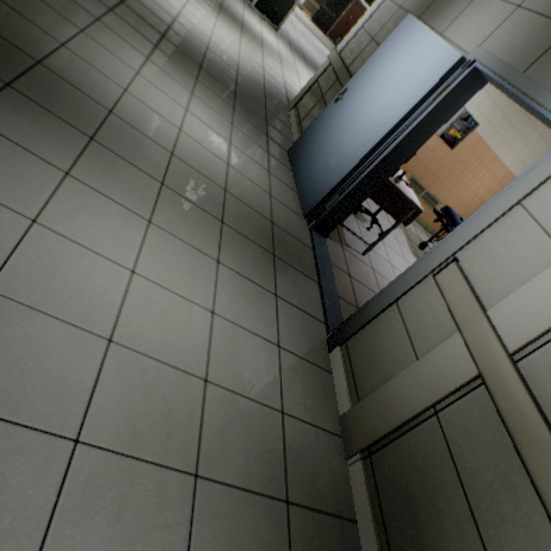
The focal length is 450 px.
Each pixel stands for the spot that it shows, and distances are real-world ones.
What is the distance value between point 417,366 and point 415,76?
114 inches

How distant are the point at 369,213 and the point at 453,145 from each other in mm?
2760

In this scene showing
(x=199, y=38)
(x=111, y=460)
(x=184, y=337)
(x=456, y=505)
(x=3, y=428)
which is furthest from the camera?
(x=199, y=38)

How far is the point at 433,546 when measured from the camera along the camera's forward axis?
1942 mm

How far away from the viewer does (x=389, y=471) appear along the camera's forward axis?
2340 millimetres

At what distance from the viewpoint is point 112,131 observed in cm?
330

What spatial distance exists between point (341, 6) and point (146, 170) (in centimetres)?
2438

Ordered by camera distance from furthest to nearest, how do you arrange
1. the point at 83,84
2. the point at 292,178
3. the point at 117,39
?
the point at 292,178
the point at 117,39
the point at 83,84

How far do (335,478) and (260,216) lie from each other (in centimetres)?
230

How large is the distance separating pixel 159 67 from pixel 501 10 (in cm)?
323

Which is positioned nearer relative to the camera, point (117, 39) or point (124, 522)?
point (124, 522)

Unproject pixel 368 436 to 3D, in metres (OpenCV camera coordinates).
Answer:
(0.55, 0.94, 2.54)

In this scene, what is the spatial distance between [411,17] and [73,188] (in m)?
3.91

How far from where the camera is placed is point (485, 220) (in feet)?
8.60

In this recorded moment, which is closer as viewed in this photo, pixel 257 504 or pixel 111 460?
pixel 111 460

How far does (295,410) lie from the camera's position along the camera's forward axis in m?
2.60

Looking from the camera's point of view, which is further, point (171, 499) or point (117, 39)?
point (117, 39)

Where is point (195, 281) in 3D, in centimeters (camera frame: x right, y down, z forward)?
(-47, 4, 279)

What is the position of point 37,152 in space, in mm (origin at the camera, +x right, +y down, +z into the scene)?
(-1281, -670, 2636)

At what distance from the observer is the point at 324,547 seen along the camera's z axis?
2084 millimetres

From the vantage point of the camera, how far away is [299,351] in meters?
3.02

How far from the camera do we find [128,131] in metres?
3.45

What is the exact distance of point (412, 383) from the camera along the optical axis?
2458 mm
